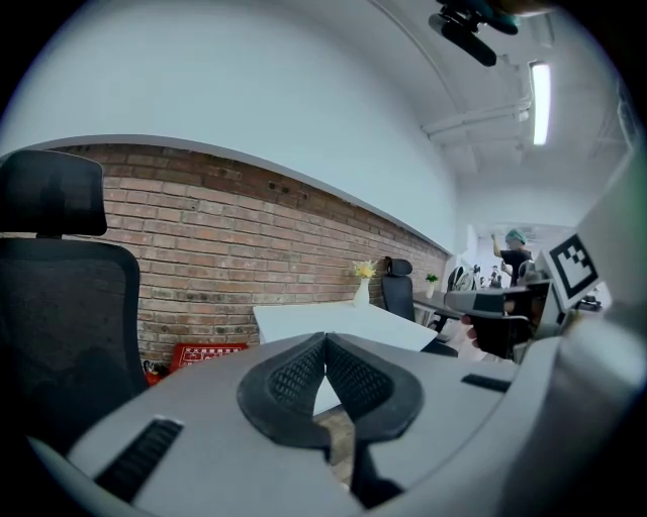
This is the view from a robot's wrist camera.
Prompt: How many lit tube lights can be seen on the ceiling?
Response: Just one.

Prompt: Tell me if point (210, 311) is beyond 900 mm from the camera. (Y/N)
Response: N

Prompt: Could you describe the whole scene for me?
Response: This is a fisheye view of an indoor workspace, with a pale gripper and its black, textured fingers in the foreground. A brick wall with a white section above it runs along the room, with black office chairs and a white table holding a vase of yellow flowers nearby. Farther back, a person with green headwear stands among desks and equipment under a bright ceiling light.

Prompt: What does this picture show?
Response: It shows a wide-angle view past a gripper's black fingers into an office-like room with a brick wall, a white table and black chairs.

